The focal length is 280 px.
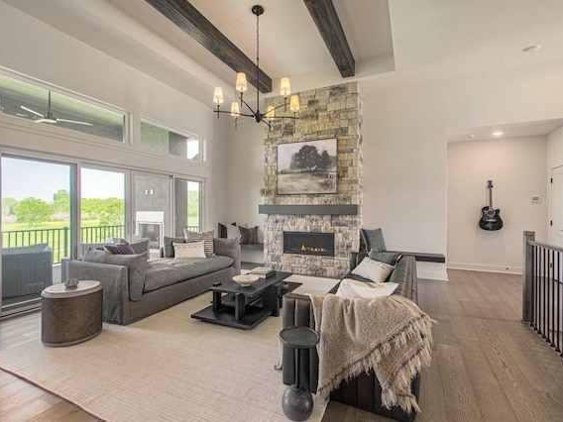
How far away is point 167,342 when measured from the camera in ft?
8.86

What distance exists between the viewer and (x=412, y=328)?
1.53 metres

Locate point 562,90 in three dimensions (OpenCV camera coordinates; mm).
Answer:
(4469, -1911, 4244)

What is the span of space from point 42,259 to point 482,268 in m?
7.57

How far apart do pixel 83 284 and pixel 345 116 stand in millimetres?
4802

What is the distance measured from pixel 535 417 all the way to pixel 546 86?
16.5ft

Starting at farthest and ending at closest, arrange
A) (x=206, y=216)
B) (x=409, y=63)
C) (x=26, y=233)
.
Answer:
1. (x=206, y=216)
2. (x=409, y=63)
3. (x=26, y=233)

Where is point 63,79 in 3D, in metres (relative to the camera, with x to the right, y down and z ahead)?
(-2.96, -1.79, 3.90)

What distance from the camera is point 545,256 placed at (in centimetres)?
279

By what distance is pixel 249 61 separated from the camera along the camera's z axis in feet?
16.4

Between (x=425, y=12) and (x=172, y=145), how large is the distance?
4840mm

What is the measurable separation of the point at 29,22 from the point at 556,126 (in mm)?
8018

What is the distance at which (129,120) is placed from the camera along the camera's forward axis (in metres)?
4.85

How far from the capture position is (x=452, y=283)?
4703mm

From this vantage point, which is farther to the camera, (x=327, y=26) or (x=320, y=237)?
(x=320, y=237)

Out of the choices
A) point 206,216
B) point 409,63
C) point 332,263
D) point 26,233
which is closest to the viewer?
point 26,233

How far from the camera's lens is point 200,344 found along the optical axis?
104 inches

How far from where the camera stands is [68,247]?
411 centimetres

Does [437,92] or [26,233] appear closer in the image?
[26,233]

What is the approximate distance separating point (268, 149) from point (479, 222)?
15.4ft

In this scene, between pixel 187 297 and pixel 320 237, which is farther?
pixel 320 237

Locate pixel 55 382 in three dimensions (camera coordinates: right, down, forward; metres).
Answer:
(-1.65, 1.25, 2.09)

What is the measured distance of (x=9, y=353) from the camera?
252 centimetres
